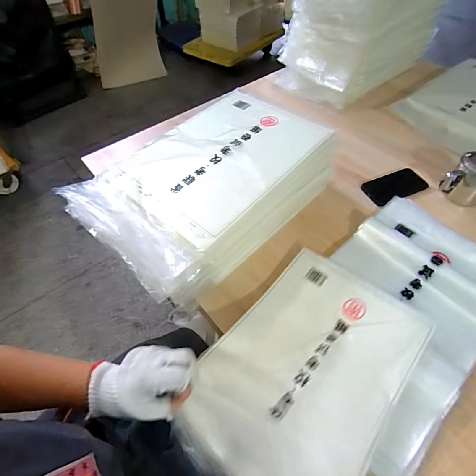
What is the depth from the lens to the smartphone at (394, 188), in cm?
74.1
